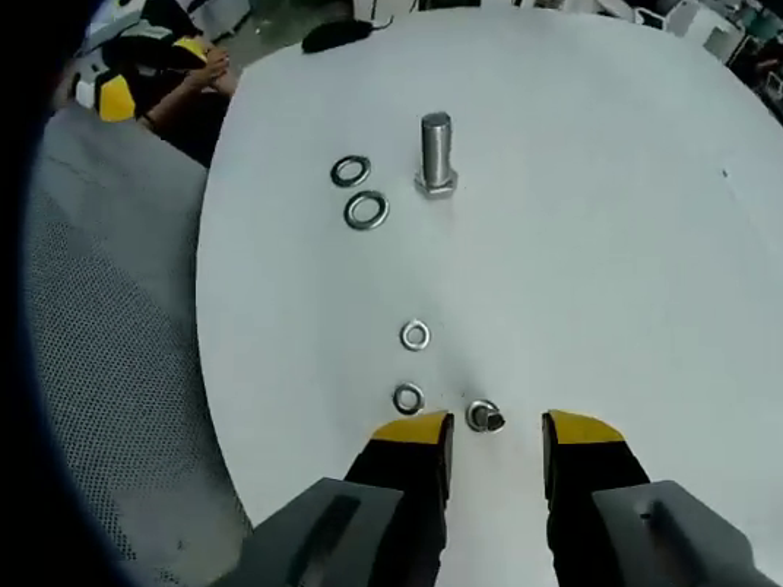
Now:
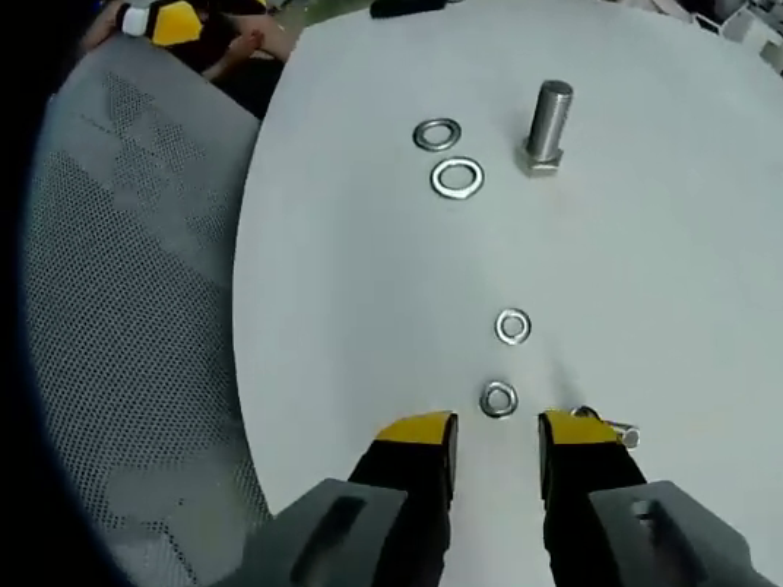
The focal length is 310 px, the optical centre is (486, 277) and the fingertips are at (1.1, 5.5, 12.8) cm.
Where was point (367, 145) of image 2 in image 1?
[293, 186]
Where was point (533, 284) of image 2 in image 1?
[442, 294]
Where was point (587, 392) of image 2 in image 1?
[489, 387]
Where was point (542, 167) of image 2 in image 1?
[438, 191]
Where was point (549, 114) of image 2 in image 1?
[434, 144]
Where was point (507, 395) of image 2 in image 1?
[416, 394]
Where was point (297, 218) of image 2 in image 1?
[241, 257]
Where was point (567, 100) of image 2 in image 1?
[446, 129]
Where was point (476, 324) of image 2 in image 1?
[386, 336]
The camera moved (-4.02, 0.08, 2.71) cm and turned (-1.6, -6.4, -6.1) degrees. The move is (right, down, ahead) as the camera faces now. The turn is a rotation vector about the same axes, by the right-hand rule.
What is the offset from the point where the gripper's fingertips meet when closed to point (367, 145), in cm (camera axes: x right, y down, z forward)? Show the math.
In image 1: (293, 186)
Lens distortion: too large to triangulate
Estimated depth ~ 21.0 cm
Right of the camera ~ -9.1 cm
Down from the camera ~ -10.2 cm
From the fingertips = (right, down, depth) - fingertips = (-9.1, -10.2, 21.0) - (1.1, 5.5, 12.8) = (-10.2, -15.7, 8.2) cm
Between the fingers? no
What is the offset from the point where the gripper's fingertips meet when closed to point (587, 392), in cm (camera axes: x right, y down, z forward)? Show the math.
In image 1: (489, 387)
Lens distortion: too large to triangulate
Estimated depth ~ 15.4 cm
Right of the camera ~ 5.5 cm
Down from the camera ~ 6.2 cm
From the fingertips = (right, down, depth) - fingertips = (5.5, 6.2, 15.4) - (1.1, 5.5, 12.8) = (4.4, 0.7, 2.6) cm
Between the fingers? no
